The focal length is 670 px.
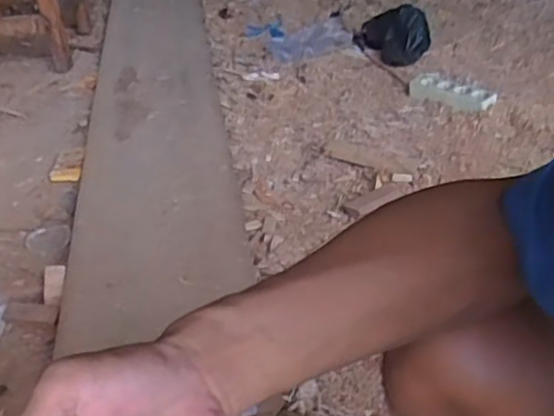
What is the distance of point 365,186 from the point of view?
4.140 feet

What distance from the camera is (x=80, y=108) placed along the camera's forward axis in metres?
1.555

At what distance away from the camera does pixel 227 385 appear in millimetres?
331

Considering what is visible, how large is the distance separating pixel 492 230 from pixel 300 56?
4.877 feet

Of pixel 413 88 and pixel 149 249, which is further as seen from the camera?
pixel 413 88

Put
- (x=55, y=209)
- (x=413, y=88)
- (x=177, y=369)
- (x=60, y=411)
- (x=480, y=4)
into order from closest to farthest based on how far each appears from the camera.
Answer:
(x=60, y=411) → (x=177, y=369) → (x=55, y=209) → (x=413, y=88) → (x=480, y=4)

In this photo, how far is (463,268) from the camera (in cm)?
35.9

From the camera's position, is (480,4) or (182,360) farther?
(480,4)

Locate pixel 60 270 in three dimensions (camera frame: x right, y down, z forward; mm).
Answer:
(-323, 93, 997)

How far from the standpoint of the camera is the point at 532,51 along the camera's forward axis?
1.674 meters

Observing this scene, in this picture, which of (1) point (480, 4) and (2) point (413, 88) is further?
(1) point (480, 4)

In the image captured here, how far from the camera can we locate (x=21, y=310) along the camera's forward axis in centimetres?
98.6

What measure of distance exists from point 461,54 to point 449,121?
0.364 meters

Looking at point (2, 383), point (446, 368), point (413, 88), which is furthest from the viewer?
point (413, 88)

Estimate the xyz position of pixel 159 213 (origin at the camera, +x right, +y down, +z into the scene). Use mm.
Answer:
(-195, 10, 1104)

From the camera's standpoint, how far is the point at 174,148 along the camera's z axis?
1295mm

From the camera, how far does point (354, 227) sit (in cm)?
38.5

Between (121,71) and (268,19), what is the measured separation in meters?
0.586

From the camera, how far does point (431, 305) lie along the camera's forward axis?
0.363m

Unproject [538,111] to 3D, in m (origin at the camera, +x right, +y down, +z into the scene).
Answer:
(0.562, -0.207, 1.436)

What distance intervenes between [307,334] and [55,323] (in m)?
0.706

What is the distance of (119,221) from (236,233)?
8.03 inches

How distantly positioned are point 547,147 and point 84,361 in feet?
4.041
